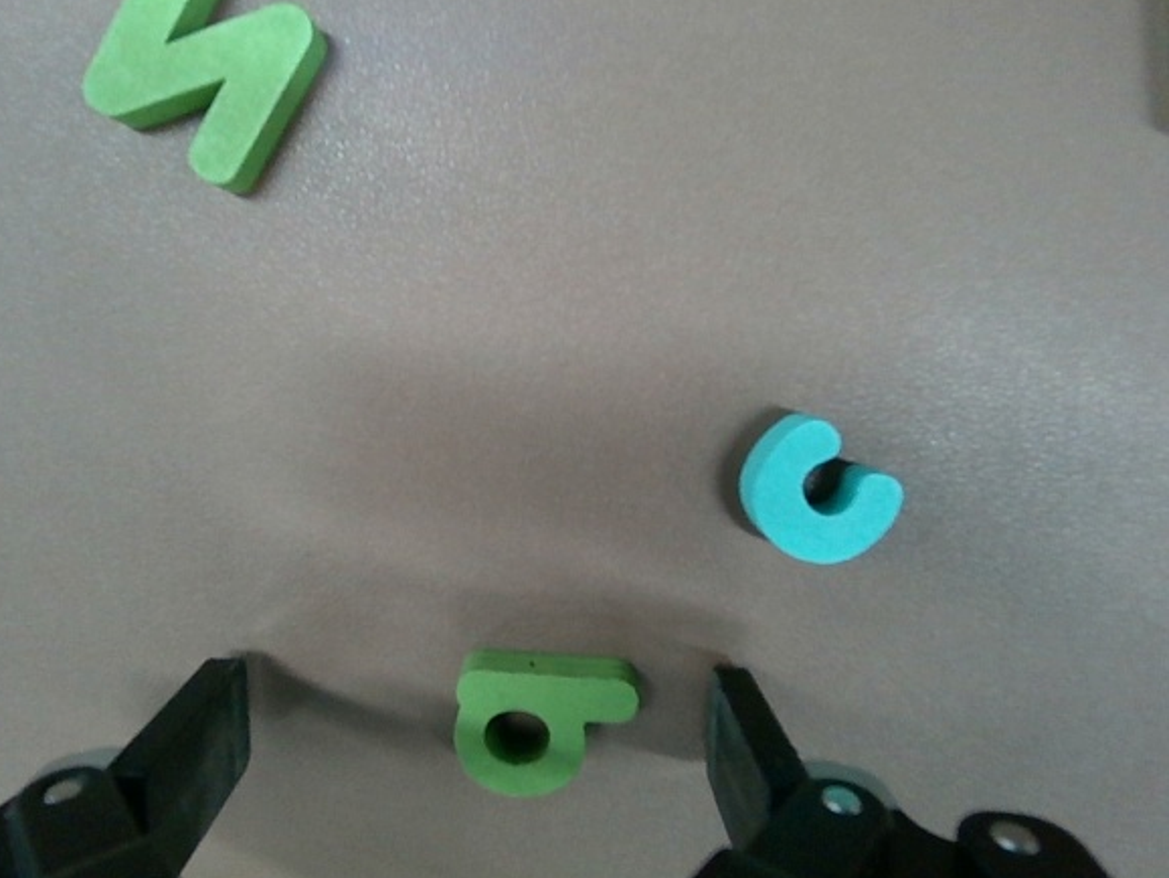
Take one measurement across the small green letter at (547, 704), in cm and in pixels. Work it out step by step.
True span ≈ 2.5 cm
Opposite edges: (542, 793), (550, 654)
Apparent span = sqrt((550 - 542)^2 + (793 - 654)^2) = 139 px
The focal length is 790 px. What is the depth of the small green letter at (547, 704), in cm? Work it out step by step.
Distance = focal length * true span / apparent span = 790 * 2.5 / 139 = 14.2 cm
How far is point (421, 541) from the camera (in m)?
0.144
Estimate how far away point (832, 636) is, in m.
0.144
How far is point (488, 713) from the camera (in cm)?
14.0
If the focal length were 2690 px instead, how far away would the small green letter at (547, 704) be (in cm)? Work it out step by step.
Distance = focal length * true span / apparent span = 2690 * 2.5 / 139 = 48.4 cm
